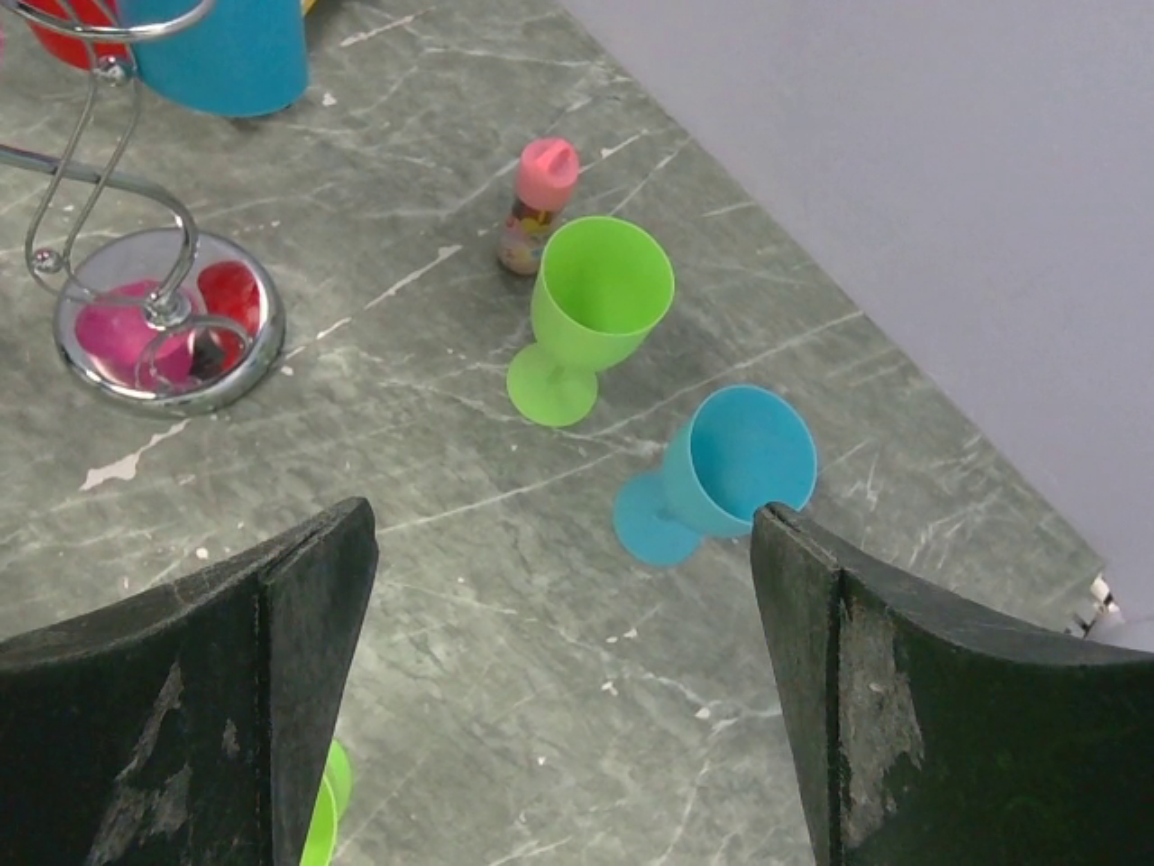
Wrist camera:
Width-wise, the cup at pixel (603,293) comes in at 7.1 centimetres.
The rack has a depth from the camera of 48.4 centimetres.
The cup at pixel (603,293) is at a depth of 48.3 centimetres.
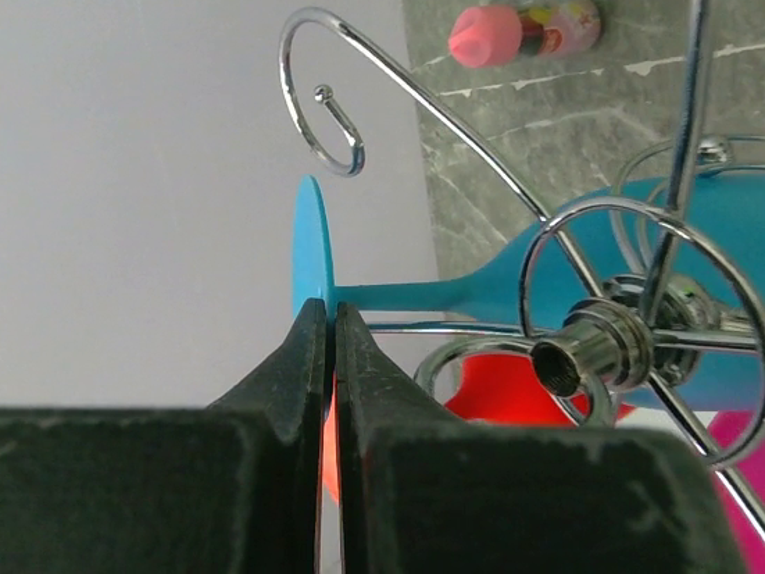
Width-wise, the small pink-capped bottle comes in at 3.3 centimetres.
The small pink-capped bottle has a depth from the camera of 37.4 centimetres.
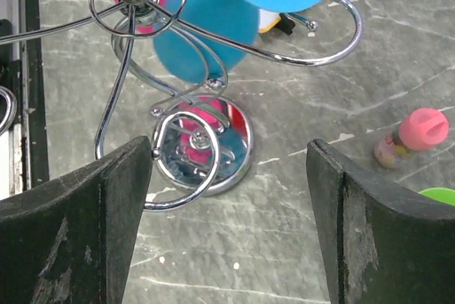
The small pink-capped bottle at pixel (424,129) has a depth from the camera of 36.5 centimetres.
